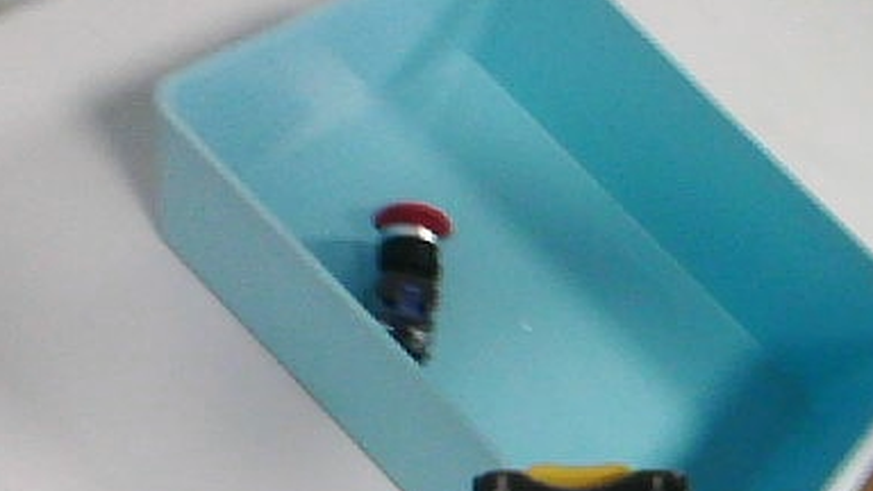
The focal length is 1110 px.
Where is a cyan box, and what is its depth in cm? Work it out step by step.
Pixel: (658, 308)
Opposite edges: (349, 431), (694, 85)
Apparent span = sqrt((694 - 349)**2 + (431 - 85)**2) = 489 px
Physical span ~ 24.9 cm
Depth = focal length * physical span / apparent span = 1110 * 24.9 / 489 = 56.5 cm
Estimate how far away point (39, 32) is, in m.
0.550
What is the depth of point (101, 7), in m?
0.569
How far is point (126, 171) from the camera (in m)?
0.532
